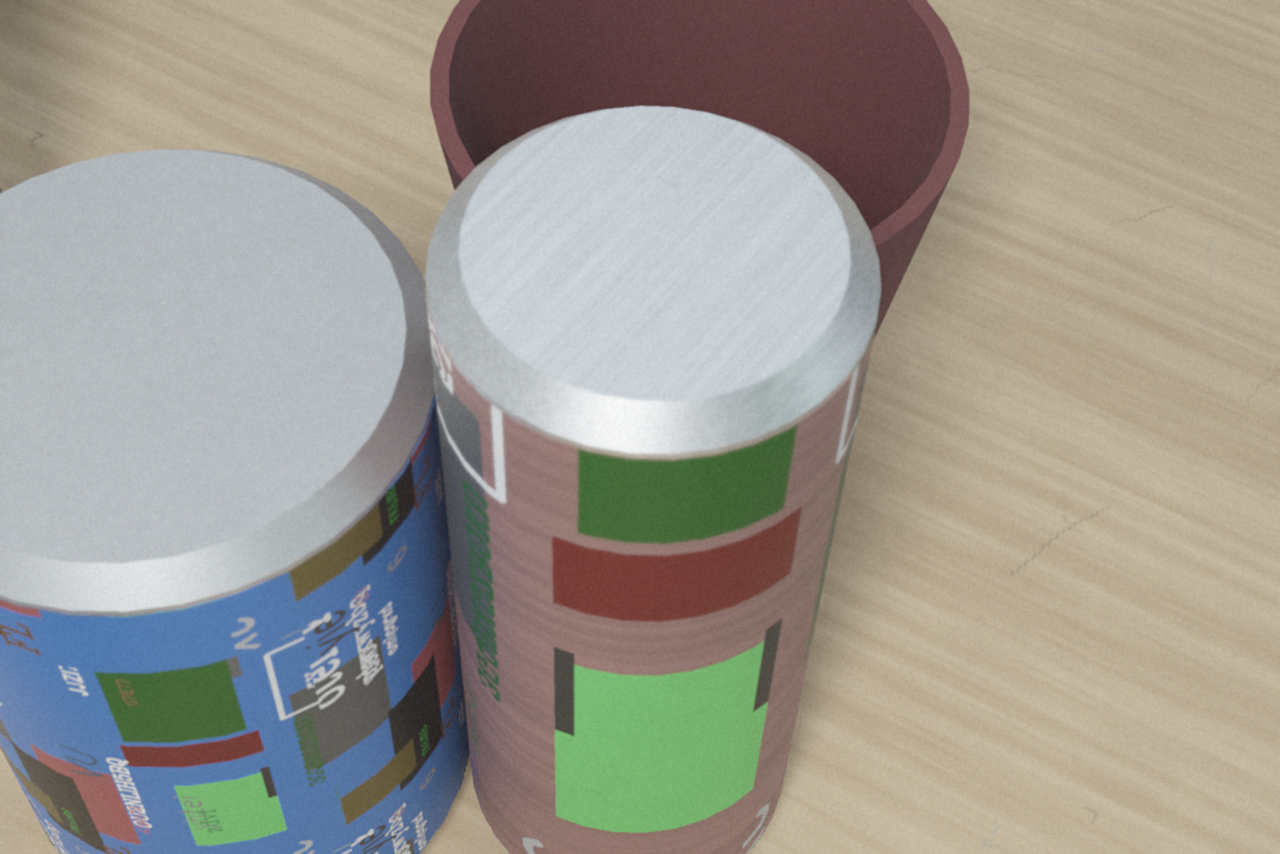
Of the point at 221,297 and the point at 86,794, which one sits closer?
the point at 221,297

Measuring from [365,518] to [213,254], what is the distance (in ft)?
0.142

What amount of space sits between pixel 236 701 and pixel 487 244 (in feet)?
0.228

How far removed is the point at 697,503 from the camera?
0.711 ft

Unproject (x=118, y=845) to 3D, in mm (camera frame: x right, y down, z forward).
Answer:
(-76, 61, 279)

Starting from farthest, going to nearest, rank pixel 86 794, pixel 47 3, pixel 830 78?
pixel 47 3 → pixel 830 78 → pixel 86 794

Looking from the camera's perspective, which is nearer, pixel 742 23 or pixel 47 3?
pixel 742 23

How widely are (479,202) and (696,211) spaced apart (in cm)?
2.5

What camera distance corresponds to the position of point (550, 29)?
0.335 meters

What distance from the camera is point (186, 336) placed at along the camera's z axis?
24.1 cm

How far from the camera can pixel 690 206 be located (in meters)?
0.224

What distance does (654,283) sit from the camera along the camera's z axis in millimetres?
217

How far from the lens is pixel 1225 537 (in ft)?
1.181

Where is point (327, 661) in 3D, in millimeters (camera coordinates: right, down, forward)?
(-40, 30, 248)

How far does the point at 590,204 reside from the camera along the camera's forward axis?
0.224 m

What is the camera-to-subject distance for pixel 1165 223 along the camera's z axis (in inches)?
16.00

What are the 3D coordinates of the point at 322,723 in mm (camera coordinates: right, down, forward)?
(-43, 40, 258)

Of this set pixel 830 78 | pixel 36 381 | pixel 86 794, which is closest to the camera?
pixel 36 381

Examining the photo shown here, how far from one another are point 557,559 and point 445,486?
2.5 centimetres

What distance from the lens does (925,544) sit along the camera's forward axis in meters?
0.357

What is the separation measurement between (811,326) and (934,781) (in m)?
0.139

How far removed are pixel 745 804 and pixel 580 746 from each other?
0.040 meters

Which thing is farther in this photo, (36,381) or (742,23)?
(742,23)
